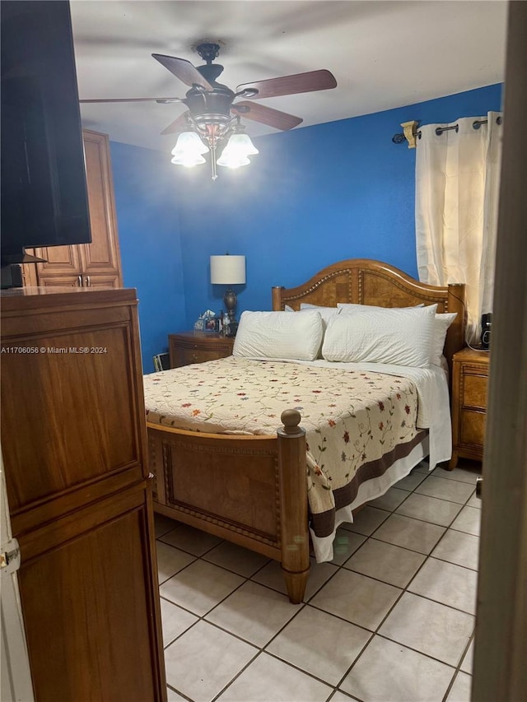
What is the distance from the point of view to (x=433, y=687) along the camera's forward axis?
1.51 metres

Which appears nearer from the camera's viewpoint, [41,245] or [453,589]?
[41,245]

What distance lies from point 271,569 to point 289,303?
2.38 metres

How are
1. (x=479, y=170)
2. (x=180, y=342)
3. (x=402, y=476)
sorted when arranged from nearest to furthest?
(x=402, y=476)
(x=479, y=170)
(x=180, y=342)

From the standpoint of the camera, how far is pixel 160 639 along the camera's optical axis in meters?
1.19

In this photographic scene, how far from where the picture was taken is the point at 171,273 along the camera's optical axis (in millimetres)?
4727

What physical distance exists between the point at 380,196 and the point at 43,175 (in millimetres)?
3059

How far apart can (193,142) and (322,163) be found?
1.66 meters

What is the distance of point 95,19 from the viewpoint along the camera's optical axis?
79.7 inches

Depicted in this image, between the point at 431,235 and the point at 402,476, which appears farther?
the point at 431,235

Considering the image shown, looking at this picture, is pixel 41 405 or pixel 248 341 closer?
pixel 41 405

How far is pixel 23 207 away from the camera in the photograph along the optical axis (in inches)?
39.0

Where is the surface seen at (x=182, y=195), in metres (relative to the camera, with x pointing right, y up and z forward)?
(-0.81, 1.56, 4.73)

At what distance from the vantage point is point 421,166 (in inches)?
130

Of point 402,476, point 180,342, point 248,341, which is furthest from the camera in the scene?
point 180,342

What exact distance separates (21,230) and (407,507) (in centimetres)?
241

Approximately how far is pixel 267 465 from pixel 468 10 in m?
2.15

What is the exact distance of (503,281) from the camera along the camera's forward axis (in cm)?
42

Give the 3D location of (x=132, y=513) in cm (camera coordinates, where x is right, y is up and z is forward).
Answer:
(-30, -37, 109)

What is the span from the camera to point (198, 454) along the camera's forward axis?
6.99ft

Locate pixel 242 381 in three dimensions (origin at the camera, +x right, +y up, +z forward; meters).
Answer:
(-0.13, -0.19, 2.92)

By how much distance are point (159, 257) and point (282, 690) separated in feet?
12.5

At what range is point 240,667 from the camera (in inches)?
63.8
